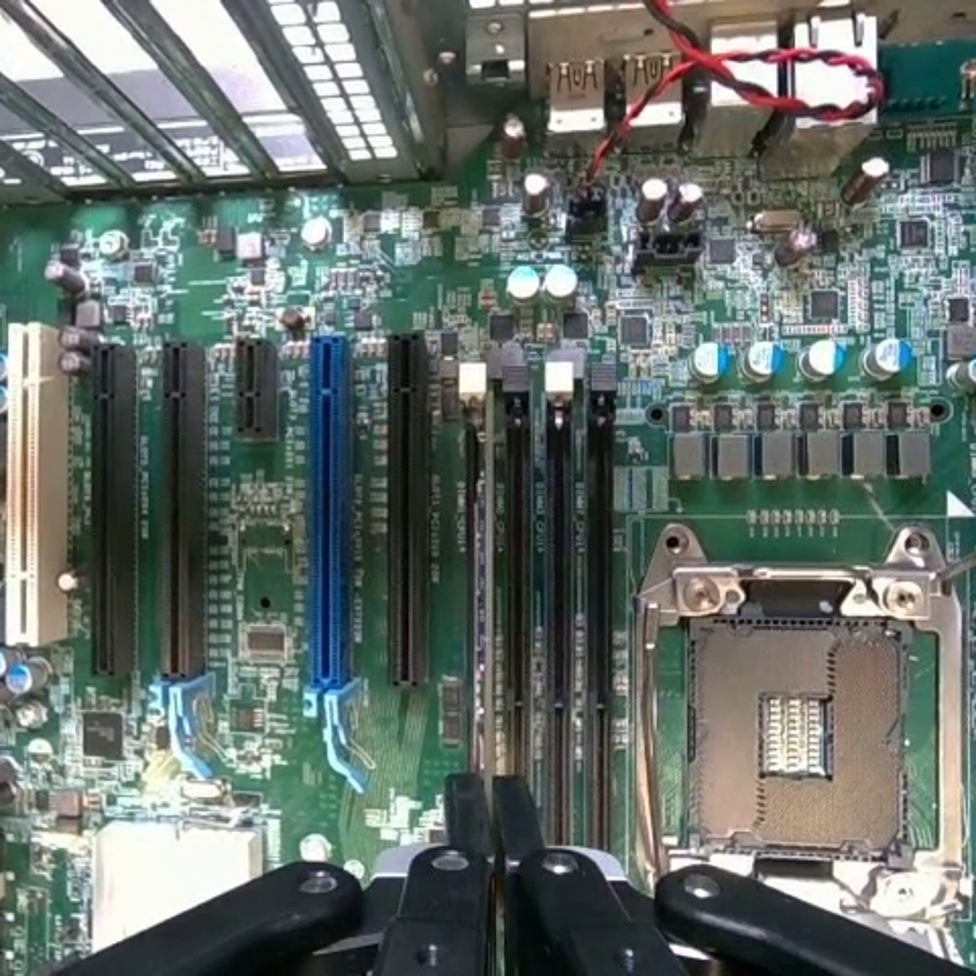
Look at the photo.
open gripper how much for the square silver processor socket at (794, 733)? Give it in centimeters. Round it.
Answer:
5 centimeters
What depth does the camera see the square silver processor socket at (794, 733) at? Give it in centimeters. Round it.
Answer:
20 centimeters
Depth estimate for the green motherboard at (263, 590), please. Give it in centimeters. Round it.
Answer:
22 centimeters
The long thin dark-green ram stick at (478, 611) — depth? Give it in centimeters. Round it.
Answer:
20 centimeters
